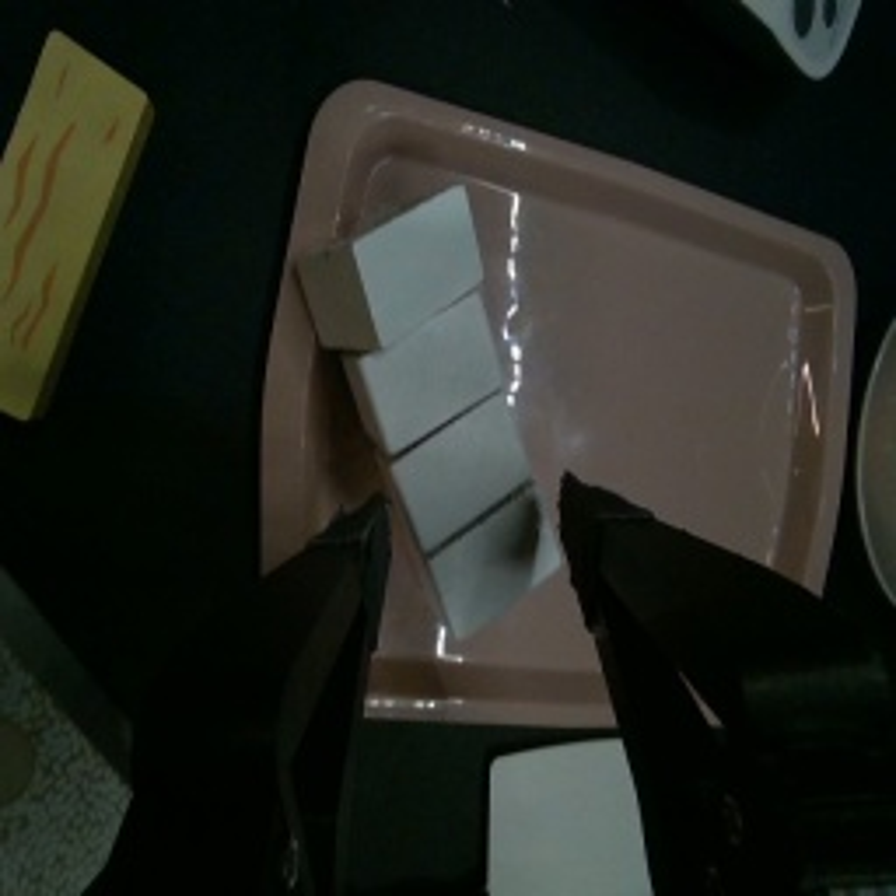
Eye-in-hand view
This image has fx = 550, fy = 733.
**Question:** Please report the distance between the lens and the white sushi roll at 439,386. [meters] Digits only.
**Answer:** 0.15

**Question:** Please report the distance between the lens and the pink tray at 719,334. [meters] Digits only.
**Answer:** 0.22

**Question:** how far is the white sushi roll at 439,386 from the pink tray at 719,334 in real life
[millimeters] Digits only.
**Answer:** 134

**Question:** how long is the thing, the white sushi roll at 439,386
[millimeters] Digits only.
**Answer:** 39

